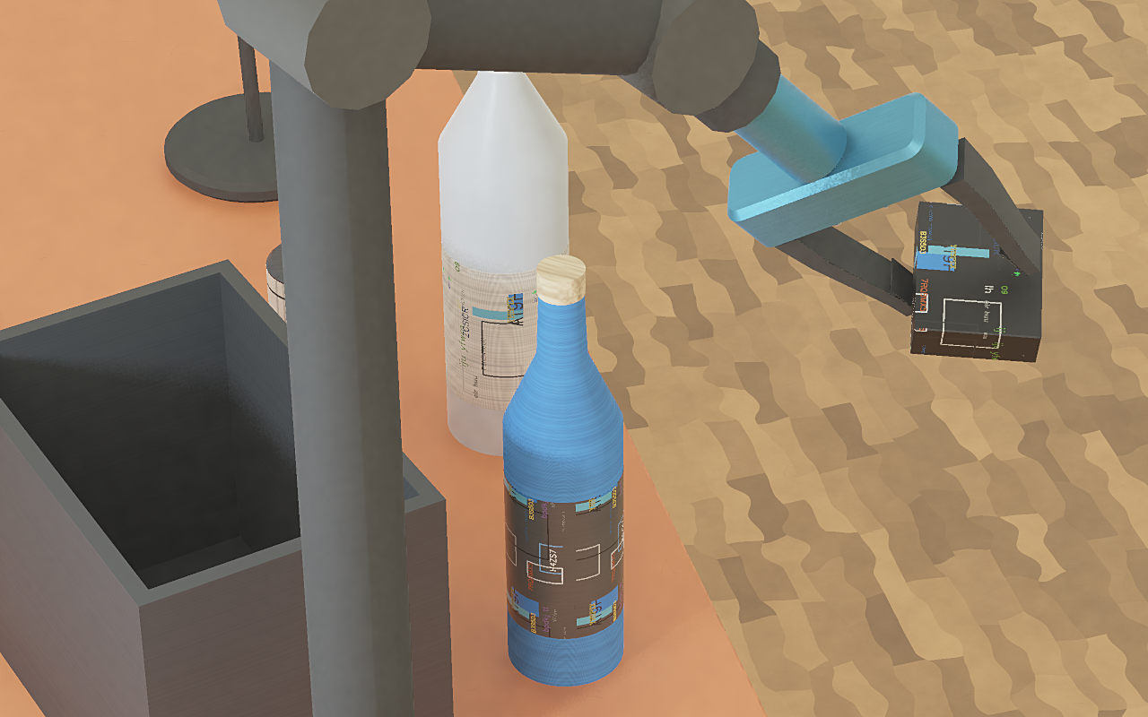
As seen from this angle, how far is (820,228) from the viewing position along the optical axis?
2093 millimetres

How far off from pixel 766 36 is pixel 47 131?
2.118 metres

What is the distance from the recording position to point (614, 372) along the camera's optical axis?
14.159 feet

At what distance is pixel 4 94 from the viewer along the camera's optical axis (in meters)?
3.007

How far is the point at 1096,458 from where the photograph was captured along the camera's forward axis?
417.0 cm

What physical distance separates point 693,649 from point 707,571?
1.588 metres

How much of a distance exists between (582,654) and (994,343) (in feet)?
1.284

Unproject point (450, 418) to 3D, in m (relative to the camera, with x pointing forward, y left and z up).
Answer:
(2.613, 0.087, -0.042)

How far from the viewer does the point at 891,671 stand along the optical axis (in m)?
3.868

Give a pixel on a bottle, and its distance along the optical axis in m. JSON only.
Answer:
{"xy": [496, 245], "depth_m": 2.495}

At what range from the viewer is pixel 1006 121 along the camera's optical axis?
4766 millimetres

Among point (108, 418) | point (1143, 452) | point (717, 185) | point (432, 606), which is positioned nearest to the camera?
point (432, 606)

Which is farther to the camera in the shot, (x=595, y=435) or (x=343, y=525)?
(x=595, y=435)

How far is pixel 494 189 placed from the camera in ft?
8.102

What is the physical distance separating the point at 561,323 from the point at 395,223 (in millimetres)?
609

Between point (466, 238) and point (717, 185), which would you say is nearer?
point (466, 238)

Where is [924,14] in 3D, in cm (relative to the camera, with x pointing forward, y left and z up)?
(499.3, -47.4, 46.6)

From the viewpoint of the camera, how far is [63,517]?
219.7 cm
